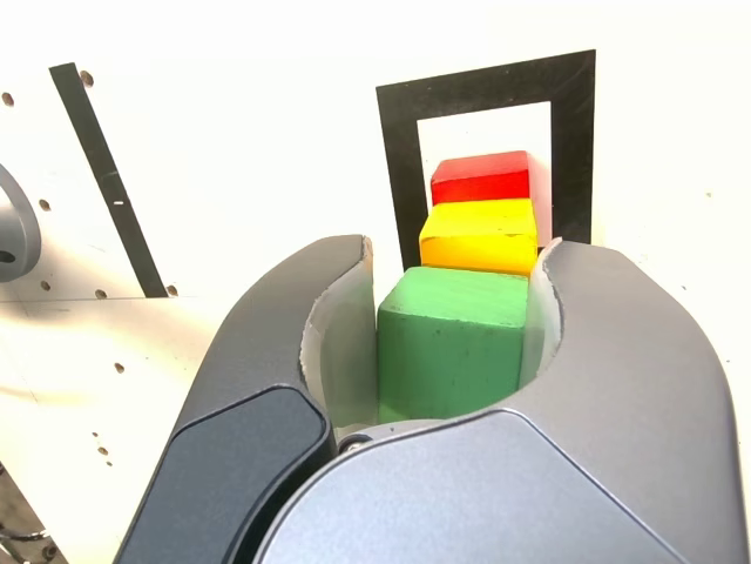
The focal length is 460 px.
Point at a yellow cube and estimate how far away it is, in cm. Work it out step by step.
Location: (488, 235)
Edges: (420, 237), (536, 237)
Size in the image = 536 - 420 = 116 px
Real size ≈ 3.9 cm
Depth = focal length * real size / size in the image = 460 * 3.9 / 116 = 15.5 cm
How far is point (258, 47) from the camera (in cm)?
22.5
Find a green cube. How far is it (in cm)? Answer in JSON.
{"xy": [473, 343], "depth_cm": 11.5}
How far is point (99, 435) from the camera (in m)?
0.41
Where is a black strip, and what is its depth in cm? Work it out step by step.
Location: (66, 76)
Edges: (61, 65), (156, 296)
Size in the image = sqrt((156 - 61)^2 + (296 - 65)^2) = 250 px
Real size ≈ 14.8 cm
Depth = focal length * real size / size in the image = 460 * 14.8 / 250 = 27.2 cm
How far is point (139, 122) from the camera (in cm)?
26.2
